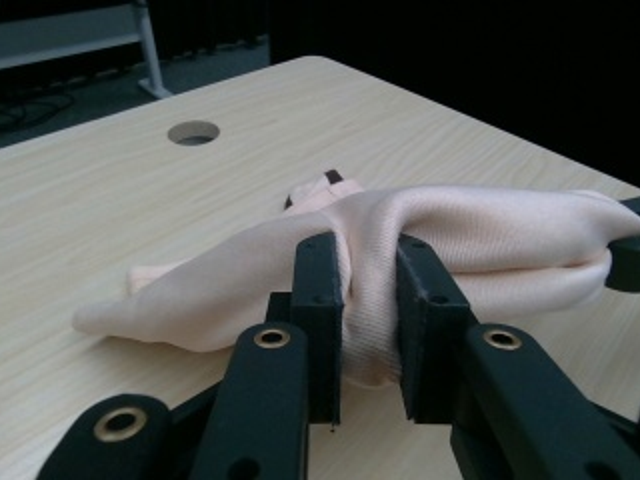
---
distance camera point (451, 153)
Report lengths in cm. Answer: 42.3 cm
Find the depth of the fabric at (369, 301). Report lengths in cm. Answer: 9.2 cm
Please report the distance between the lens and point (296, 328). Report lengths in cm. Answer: 7.2 cm
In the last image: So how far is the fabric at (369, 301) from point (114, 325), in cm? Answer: 17.0 cm
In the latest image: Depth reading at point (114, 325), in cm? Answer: 21.6 cm
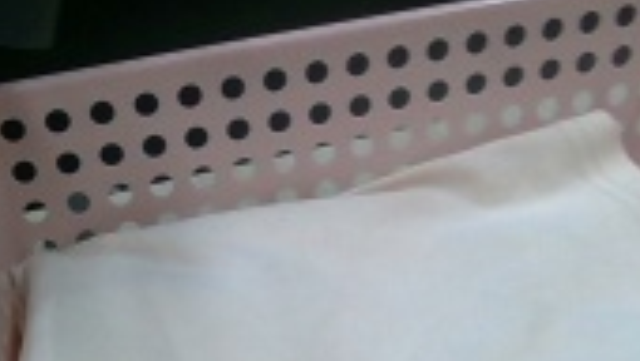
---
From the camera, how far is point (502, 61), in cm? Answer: 31.2 cm
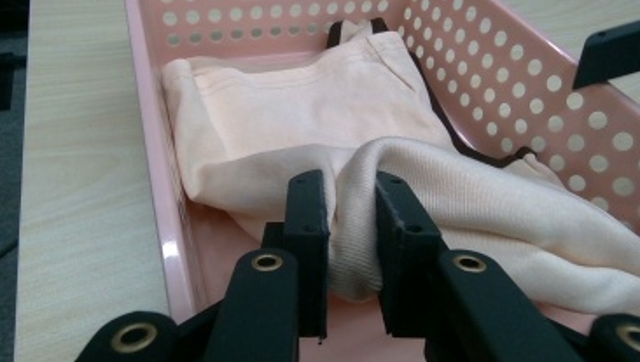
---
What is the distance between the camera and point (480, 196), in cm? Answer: 10.3 cm
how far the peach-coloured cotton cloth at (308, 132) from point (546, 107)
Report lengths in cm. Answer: 13.7 cm
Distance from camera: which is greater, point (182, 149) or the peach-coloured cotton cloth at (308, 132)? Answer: the peach-coloured cotton cloth at (308, 132)
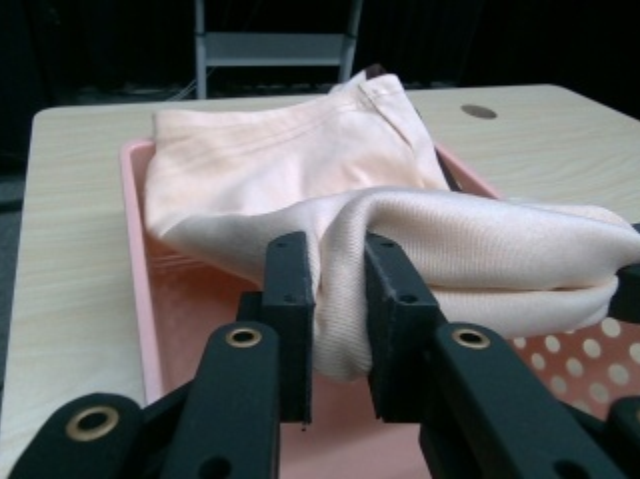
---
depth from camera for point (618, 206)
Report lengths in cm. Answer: 45.7 cm
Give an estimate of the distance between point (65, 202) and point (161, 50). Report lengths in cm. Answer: 218.7 cm
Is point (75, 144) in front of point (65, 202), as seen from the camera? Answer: no
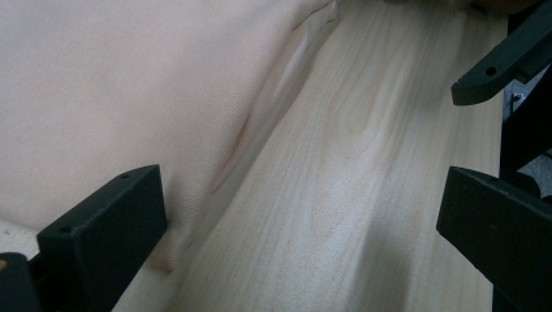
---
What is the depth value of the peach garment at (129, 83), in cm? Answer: 11.6 cm
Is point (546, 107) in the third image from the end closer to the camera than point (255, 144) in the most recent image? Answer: no
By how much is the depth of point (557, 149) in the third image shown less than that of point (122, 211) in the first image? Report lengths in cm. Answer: 12.4 cm
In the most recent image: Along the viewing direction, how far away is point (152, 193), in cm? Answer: 7.9 cm
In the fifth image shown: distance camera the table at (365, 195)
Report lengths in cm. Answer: 11.7 cm
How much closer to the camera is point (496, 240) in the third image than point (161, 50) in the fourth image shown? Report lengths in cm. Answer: 209.1 cm
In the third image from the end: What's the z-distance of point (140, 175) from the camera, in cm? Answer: 21.5 cm
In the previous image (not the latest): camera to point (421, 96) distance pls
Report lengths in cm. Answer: 63.8 cm
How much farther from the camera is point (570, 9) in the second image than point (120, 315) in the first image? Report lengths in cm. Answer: 10.1 cm
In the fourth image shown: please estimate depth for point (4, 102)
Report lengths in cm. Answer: 128.3 cm
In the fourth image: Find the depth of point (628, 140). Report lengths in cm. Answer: 60.3 cm
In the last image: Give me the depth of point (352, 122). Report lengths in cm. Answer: 13.2 cm
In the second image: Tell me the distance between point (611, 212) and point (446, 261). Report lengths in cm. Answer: 6.3 cm
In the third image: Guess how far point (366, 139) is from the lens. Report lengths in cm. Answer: 23.9 cm
